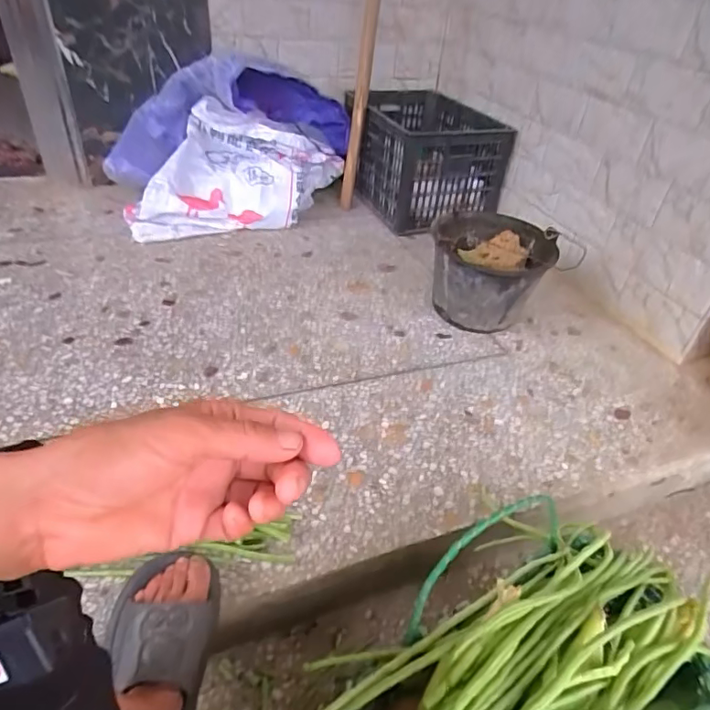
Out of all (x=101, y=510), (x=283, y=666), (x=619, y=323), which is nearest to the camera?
(x=101, y=510)

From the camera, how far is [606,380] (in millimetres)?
1031

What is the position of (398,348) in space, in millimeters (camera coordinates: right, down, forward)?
(89, -14, 1052)

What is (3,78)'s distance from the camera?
218.3 centimetres

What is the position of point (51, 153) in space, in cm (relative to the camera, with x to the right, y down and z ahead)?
(-82.2, -54.7, 139.4)

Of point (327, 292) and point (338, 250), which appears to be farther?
point (338, 250)

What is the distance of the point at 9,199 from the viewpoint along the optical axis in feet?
4.38

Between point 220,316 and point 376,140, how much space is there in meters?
0.70

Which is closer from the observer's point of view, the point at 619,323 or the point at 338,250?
the point at 619,323

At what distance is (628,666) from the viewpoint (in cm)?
50.1

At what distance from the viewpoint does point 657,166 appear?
3.438 feet

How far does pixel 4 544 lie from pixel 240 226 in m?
1.23

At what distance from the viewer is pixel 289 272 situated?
1239 millimetres

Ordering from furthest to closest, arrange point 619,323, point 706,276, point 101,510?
point 619,323
point 706,276
point 101,510

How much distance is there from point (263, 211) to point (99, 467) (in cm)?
124.2

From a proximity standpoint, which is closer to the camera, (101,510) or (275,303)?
(101,510)

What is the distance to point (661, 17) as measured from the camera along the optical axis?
3.166 ft

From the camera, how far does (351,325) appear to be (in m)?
1.10

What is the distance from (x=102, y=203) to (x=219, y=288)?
547 millimetres

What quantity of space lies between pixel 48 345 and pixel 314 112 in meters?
0.99

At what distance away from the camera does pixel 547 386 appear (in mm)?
1009

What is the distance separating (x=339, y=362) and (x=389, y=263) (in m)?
0.43

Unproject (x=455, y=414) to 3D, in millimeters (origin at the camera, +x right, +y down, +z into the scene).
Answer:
(180, 107, 922)
